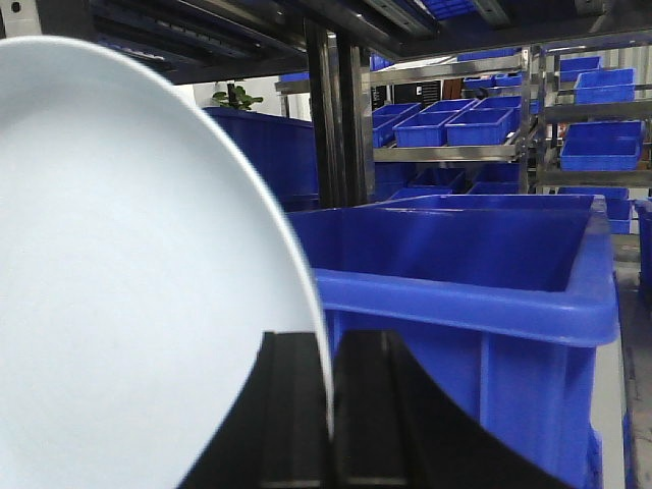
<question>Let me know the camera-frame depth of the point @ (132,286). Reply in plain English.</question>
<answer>Relative to the camera, the point @ (132,286) sits at a depth of 0.163 meters.</answer>
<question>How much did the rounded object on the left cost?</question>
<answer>I can't tell its price from a photo.</answer>
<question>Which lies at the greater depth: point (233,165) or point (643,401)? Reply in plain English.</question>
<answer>Given point (233,165) and point (643,401), the farther one from the lens is point (643,401).</answer>
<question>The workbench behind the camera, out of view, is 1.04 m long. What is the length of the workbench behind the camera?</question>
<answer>1.04 m</answer>
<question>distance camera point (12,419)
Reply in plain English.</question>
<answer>Measured from the camera, point (12,419) is 0.178 meters away.</answer>
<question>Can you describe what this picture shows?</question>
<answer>A large white rounded object fills the left side in front of a big blue bin, with dark gripper parts at the bottom and shelves of blue containers behind.</answer>
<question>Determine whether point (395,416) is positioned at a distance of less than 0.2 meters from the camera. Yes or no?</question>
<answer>Yes.</answer>
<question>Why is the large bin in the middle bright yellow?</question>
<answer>It's blue, not yellow.</answer>
